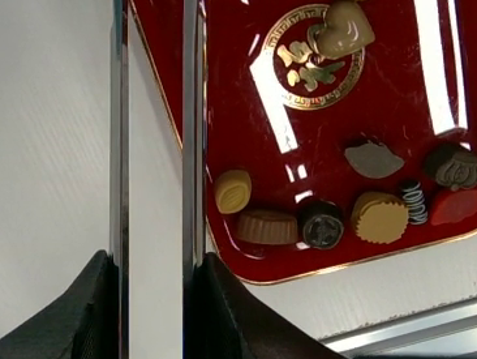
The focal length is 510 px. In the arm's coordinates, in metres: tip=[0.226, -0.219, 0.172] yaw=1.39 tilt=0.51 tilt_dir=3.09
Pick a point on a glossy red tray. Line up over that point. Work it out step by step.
Glossy red tray: pixel (429, 89)
Spot straight below the gripper: (178, 139)
Error right in the picture ≈ 0.135 m
Error up in the picture ≈ 0.030 m
Picture right, in the arm's axes = (cos(yaw), sin(yaw)) = (cos(1.39), sin(1.39)) = (0.180, 0.984)
Picture up, in the arm's axes = (-sin(yaw), cos(yaw)) = (-0.984, 0.180)
Move = error right * picture right + error up * picture up = 0.135 * (0.180, 0.984) + 0.030 * (-0.984, 0.180) = (-0.005, 0.138) m
New position = tip + move = (0.226, -0.219) + (-0.005, 0.138) = (0.221, -0.081) m
Distance to move = sqrt((-0.005)^2 + 0.138^2) = 0.138 m
Lined up before the move (within 0.02 m)? 0.138 >= 0.02, so no
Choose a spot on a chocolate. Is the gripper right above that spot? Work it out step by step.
Chocolate: pixel (321, 217)
Spot straight below the gripper: (178, 139)
Error right in the picture ≈ 0.083 m
Error up in the picture ≈ -0.042 m
Picture right, in the arm's axes = (cos(yaw), sin(yaw)) = (cos(1.39), sin(1.39)) = (0.180, 0.984)
Picture up, in the arm's axes = (-sin(yaw), cos(yaw)) = (-0.984, 0.180)
Move = error right * picture right + error up * picture up = 0.083 * (0.180, 0.984) + (-0.042) * (-0.984, 0.180) = (0.056, 0.074) m
New position = tip + move = (0.226, -0.219) + (0.056, 0.074) = (0.282, -0.145) m
Distance to move = sqrt(0.056^2 + 0.074^2) = 0.093 m
Lined up (within 0.02 m)? 0.093 >= 0.02, so no
